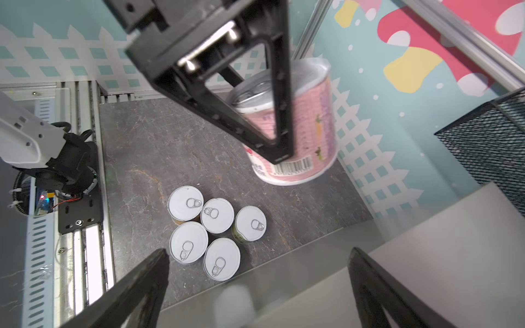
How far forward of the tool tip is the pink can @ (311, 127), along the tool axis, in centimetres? The pink can @ (311, 127) is 5 cm ahead.
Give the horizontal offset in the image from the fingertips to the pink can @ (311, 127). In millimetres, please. From here, 35 mm right.
